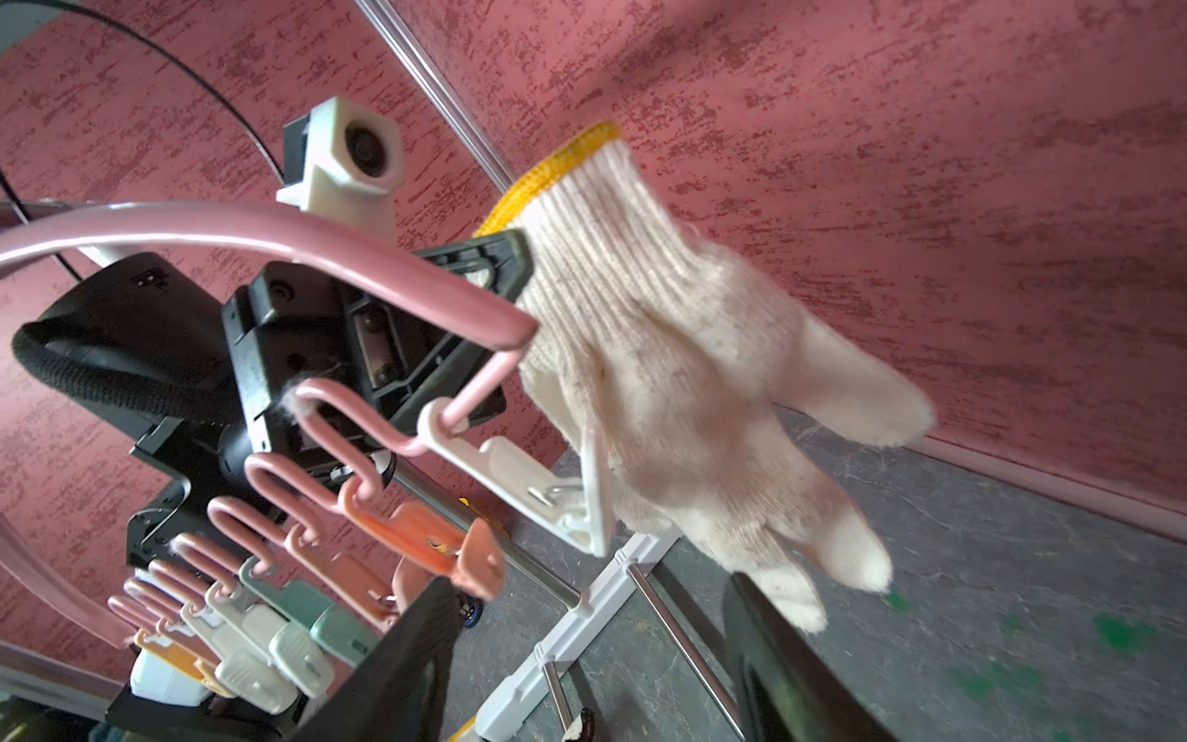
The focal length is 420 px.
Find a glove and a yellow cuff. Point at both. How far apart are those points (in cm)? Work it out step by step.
Glove: at (674, 341), depth ≈ 13.2 cm
Yellow cuff: at (591, 140), depth ≈ 12.4 cm
Difference in the image plane ≈ 6.1 cm
Depth difference = 13.2 - 12.4 = 0.8 cm
Straight-line distance = √(difference in the image plane² + depth difference²) = √(6.1² + 0.8²) = 6.2 cm
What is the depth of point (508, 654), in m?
0.642
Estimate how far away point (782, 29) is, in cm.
27.7
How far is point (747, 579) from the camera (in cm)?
8.9
